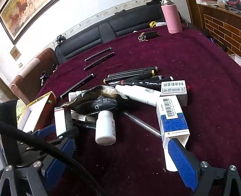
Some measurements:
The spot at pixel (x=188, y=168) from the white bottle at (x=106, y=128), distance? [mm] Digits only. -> 146
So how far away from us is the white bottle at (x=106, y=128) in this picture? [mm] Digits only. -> 191
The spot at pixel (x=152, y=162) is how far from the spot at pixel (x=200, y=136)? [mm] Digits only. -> 86
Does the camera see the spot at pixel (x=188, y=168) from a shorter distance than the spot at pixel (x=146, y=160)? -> Yes
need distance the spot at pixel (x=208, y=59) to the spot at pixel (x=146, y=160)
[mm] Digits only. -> 306
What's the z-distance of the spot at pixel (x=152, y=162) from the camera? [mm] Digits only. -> 151
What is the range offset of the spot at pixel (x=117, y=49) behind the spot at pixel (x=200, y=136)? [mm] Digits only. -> 361
